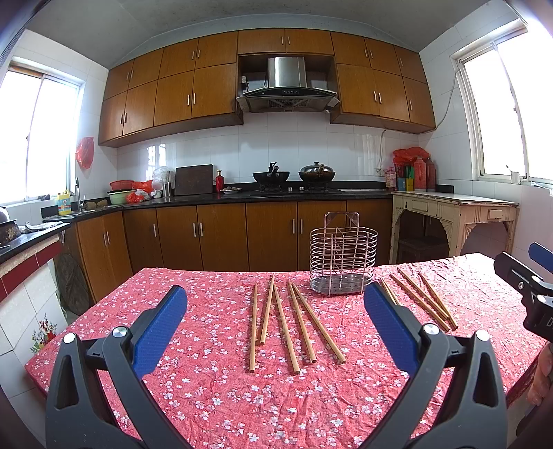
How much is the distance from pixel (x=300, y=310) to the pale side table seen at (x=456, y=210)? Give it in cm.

96 cm

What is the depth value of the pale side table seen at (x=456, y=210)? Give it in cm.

77 cm

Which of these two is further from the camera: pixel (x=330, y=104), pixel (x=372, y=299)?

Pixel (x=330, y=104)

